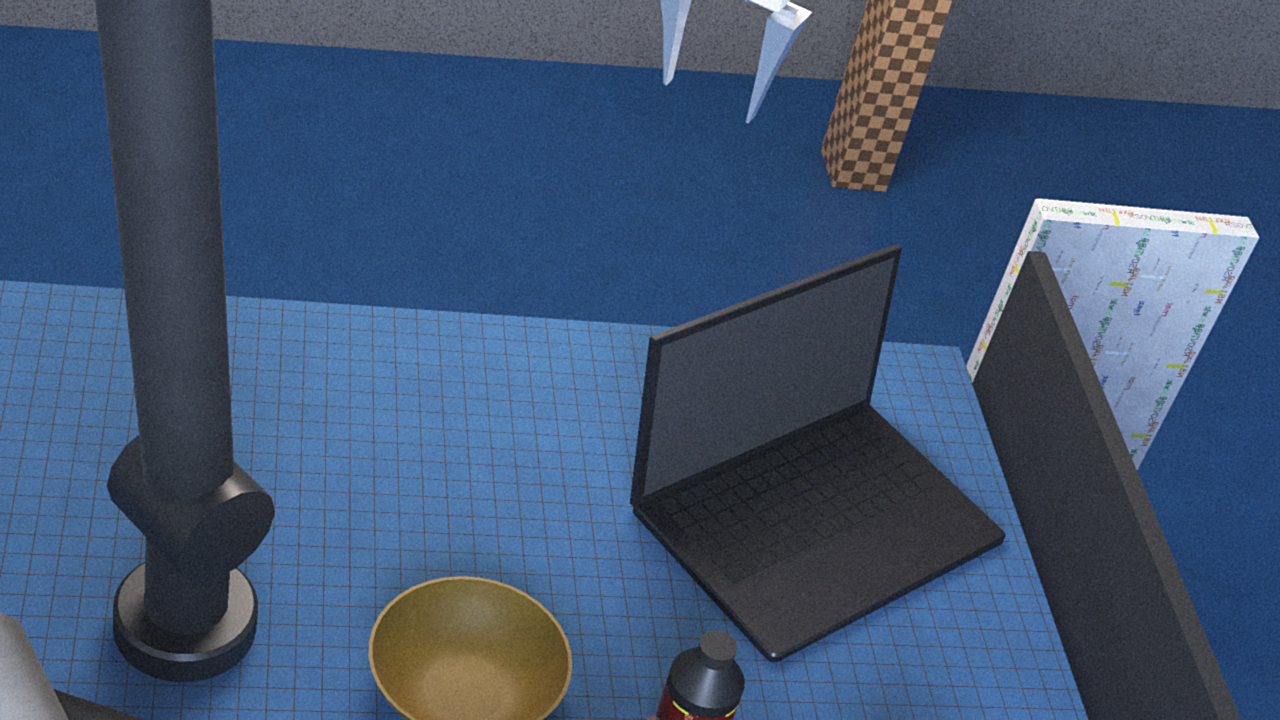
farther from viewpoint the bottle near (703, 681) vs the laptop near (794, 462) ... The laptop
d(the bottle near (703, 681), the laptop near (794, 462)) ... 1.3 feet
straight-line distance the bowl near (469, 653) to the point at (1091, 437) ... 2.1 feet
range to the bowl near (469, 653) ... 5.2 feet
